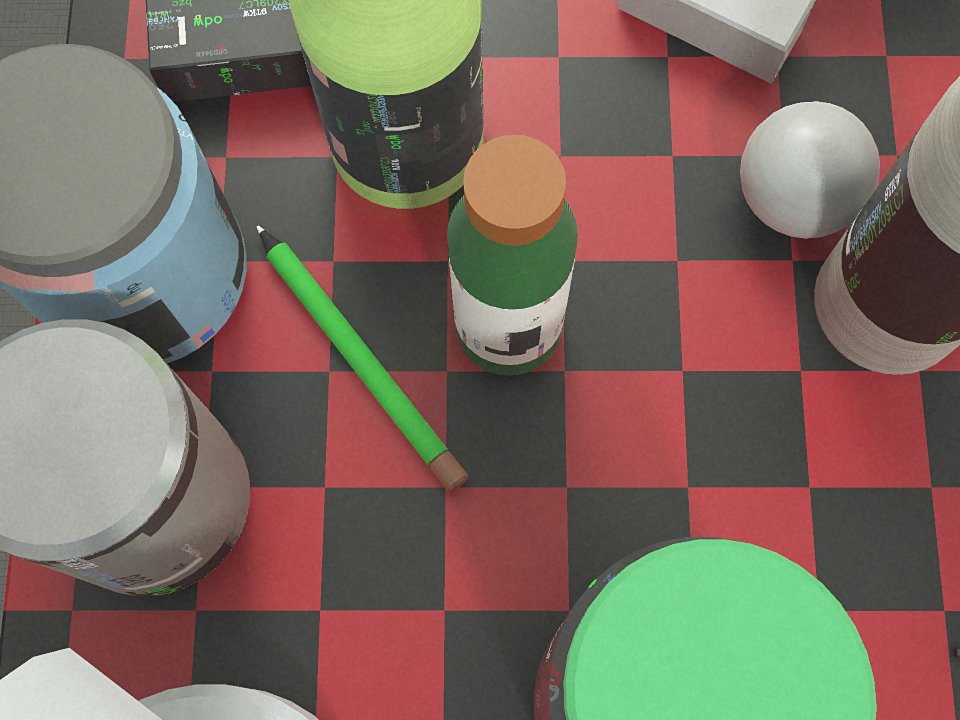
<question>Estimate the camera's range to the bottle seen at (511, 255). A rough figure will do. Spell it out.</question>
<answer>thirty-eight centimetres</answer>
<question>What's the z-distance of the point at (355, 309) from the camera? A rough figure will do. Spell it out.</question>
<answer>forty-nine centimetres</answer>
<question>Need to know if the ball seen at (809, 169) is further from the camera than the can seen at (112, 462). Answer yes or no.</question>
<answer>yes</answer>
